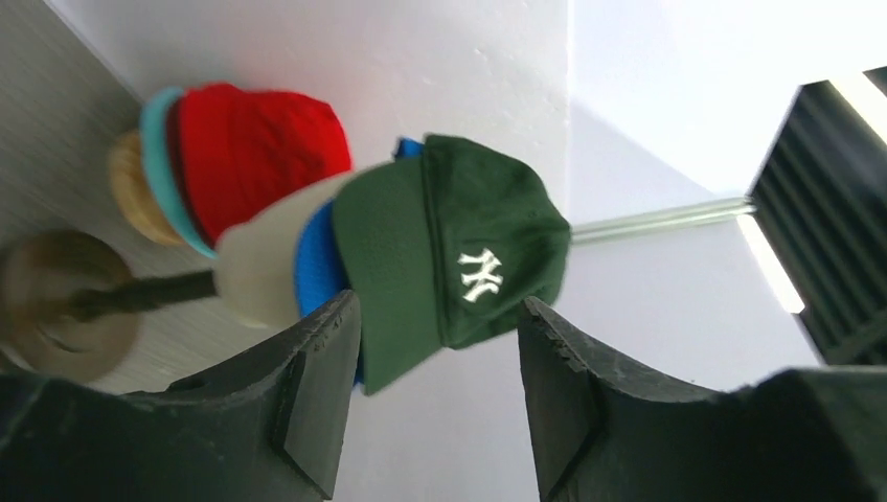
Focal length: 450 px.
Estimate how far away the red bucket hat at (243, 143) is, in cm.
52.2
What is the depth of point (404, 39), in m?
0.584
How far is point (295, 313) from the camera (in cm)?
31.6
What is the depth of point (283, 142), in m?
0.495
